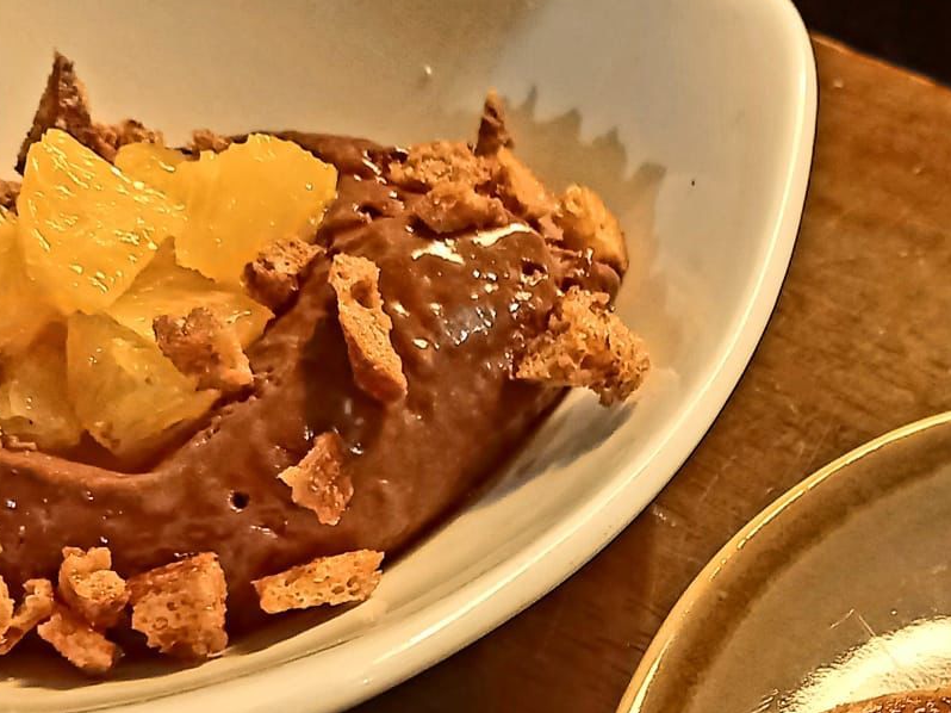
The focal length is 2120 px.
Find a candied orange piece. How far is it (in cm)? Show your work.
Position in the image: (86, 224)
Opposite edges: (47, 134), (118, 293)
Apparent span = sqrt((118 - 47)**2 + (293 - 134)**2) = 174 px
True span ~ 2.1 cm
Distance = focal length * true span / apparent span = 2120 * 2.1 / 174 = 25.6 cm
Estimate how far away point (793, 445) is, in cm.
29.1
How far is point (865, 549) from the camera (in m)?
0.266
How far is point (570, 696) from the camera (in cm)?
26.1
